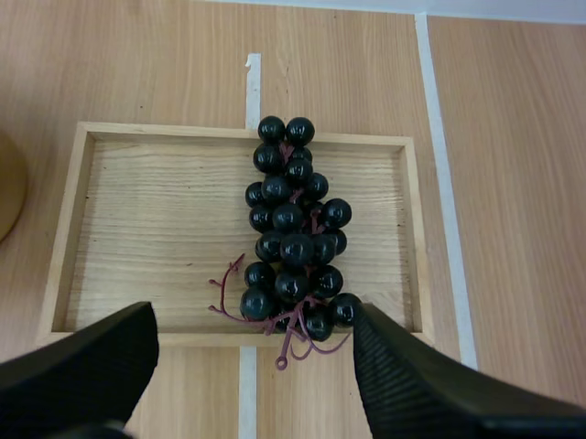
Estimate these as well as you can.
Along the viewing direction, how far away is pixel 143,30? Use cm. 32.0 centimetres
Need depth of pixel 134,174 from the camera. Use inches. 10.8 inches
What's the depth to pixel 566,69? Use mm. 351 millimetres
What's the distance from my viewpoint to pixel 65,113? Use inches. 11.5 inches
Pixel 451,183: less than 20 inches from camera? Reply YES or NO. YES
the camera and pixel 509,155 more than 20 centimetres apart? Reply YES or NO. YES
